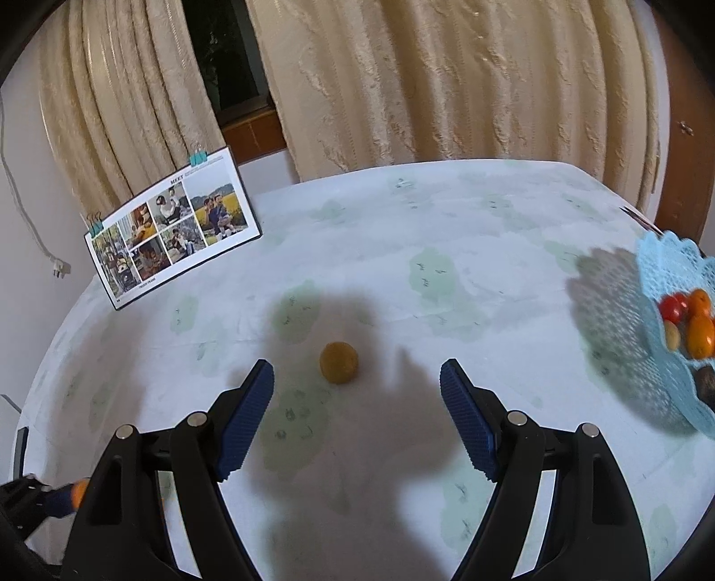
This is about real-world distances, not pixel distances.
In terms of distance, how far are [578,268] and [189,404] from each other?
36.4cm

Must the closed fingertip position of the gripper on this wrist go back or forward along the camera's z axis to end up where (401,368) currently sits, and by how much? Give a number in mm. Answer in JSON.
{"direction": "forward", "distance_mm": 45}

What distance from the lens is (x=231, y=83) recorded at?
64.7 centimetres

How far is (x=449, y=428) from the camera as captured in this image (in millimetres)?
136

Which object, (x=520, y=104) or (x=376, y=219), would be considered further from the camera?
(x=520, y=104)

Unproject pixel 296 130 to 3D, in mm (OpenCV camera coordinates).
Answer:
(-130, -359, 524)

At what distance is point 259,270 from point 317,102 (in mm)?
461

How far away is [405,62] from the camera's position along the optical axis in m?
0.451

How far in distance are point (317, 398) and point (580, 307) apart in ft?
0.707

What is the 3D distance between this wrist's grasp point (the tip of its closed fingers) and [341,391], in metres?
0.051

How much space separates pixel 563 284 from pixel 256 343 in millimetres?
271

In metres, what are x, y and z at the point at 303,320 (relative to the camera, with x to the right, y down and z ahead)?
(-0.043, 0.023, 0.226)

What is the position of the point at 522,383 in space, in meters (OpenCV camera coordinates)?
(0.105, 0.056, 0.142)

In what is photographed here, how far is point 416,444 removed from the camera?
0.439ft

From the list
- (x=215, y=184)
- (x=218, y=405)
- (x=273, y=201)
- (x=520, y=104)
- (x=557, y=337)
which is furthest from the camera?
(x=520, y=104)

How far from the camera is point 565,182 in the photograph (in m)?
0.325

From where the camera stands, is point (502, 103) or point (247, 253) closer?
point (247, 253)

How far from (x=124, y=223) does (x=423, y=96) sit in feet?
2.018

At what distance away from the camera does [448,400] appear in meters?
0.102

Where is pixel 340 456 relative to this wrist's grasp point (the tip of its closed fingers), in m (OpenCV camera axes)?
(-0.009, 0.058, 0.008)

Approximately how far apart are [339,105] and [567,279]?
1.845ft

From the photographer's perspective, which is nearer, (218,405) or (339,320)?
(218,405)

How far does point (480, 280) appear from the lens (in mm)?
216

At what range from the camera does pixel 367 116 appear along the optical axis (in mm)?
487

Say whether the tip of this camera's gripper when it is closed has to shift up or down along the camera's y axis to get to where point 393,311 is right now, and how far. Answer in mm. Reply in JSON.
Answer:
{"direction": "up", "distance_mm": 22}

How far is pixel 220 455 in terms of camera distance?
61 mm

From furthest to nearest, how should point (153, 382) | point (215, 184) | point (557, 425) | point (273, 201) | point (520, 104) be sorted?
point (520, 104)
point (273, 201)
point (215, 184)
point (153, 382)
point (557, 425)
